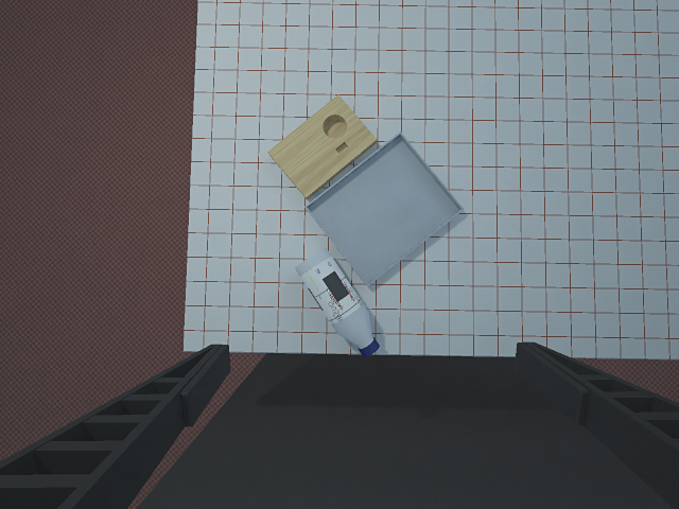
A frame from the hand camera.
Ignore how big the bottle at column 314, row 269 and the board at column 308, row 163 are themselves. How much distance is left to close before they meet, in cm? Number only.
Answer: 8.7
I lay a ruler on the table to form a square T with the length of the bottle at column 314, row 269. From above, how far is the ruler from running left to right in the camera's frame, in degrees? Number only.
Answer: 35
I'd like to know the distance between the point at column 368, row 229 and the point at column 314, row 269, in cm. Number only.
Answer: 11.8
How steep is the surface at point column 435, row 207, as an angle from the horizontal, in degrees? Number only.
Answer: 0
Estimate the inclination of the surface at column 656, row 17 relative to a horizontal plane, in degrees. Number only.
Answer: 0
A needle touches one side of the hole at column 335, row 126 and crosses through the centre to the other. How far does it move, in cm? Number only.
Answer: 3.9
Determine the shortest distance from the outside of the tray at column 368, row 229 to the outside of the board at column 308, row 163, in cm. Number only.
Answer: 0.9
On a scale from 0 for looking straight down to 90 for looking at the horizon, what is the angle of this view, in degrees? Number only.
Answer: 3
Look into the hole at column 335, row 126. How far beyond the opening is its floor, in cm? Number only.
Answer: 1.4
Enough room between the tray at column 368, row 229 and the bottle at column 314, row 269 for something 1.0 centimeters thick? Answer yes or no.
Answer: yes
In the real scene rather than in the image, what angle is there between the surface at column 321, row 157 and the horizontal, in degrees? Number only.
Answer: 0
